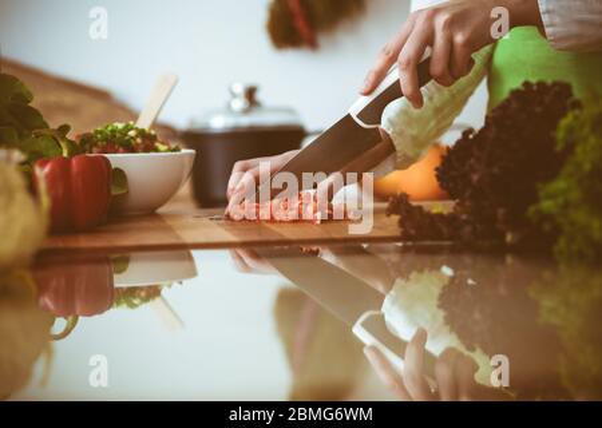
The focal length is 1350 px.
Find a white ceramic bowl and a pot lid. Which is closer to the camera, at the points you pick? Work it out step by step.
White ceramic bowl: at (150, 178), depth ≈ 189.2 cm
Pot lid: at (245, 113), depth ≈ 261.8 cm
Comparison: 189.2 < 261.8
Answer: white ceramic bowl
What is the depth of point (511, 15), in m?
1.806
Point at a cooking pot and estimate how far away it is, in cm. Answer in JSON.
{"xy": [237, 141], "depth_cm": 258.9}
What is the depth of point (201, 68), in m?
3.075
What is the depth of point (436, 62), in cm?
175.6
